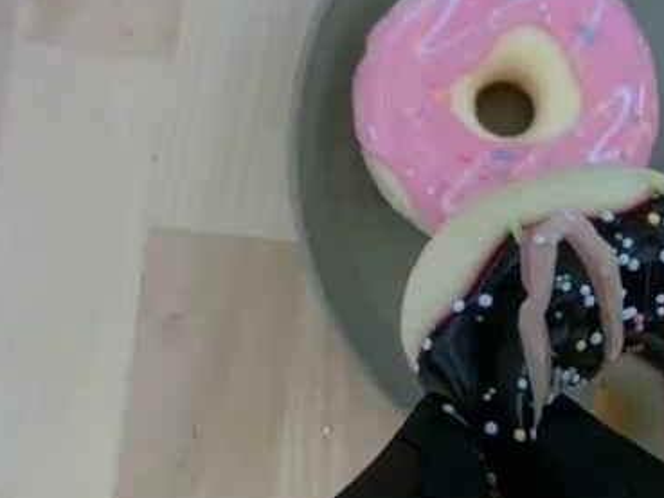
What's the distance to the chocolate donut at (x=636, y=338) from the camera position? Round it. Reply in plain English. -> Looks like 8 cm.
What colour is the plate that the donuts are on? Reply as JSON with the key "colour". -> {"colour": "grey"}
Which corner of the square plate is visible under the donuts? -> None; the plate has a curved edge.
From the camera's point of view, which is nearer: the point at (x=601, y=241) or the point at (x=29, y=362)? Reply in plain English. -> The nearer one is the point at (x=601, y=241).
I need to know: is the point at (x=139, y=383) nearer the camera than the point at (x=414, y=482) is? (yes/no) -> No
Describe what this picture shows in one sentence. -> A black gripper is at a dark-glazed donut with sprinkles, next to a pink-iced donut on a plate on a wooden surface.
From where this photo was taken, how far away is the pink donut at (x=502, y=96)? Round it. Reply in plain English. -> Roughly 15 cm.
